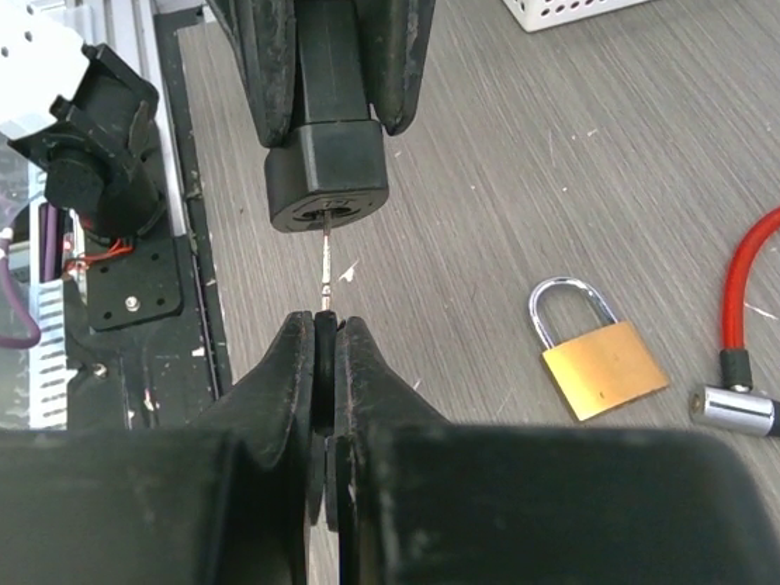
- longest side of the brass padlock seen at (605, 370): 100 mm.
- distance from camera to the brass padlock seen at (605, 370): 398 mm.
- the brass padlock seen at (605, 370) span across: 63 mm.
